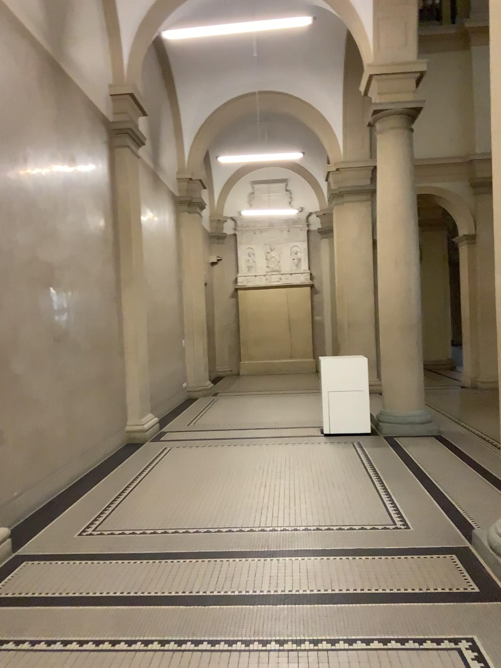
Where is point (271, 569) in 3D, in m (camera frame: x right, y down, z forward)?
(0.12, 1.42, 3.35)

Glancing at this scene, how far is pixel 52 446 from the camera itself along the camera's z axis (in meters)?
4.89

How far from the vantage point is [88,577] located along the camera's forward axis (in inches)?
133

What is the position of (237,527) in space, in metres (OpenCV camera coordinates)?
(-0.10, 1.42, 4.05)

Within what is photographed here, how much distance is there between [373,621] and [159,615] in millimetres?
1082

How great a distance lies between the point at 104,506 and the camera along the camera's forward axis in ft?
15.0

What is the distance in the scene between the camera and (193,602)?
299 centimetres

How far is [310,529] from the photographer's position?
3932 millimetres

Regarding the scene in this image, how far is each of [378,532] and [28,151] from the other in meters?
4.15

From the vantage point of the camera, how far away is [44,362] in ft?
16.1

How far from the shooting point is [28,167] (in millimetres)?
4781

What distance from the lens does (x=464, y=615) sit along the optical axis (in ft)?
9.02

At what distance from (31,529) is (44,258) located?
228cm

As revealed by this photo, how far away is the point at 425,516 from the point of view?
13.3ft

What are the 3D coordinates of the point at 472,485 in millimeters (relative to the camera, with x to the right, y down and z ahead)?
(1832, 1272, 4621)
